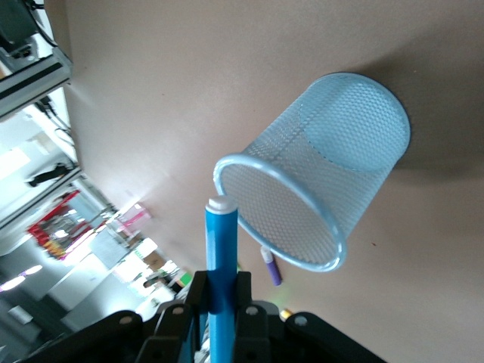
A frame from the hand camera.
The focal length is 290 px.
Hand cam up/down from the tool axis for the marker ... up
depth to the marker (mm) ... 138
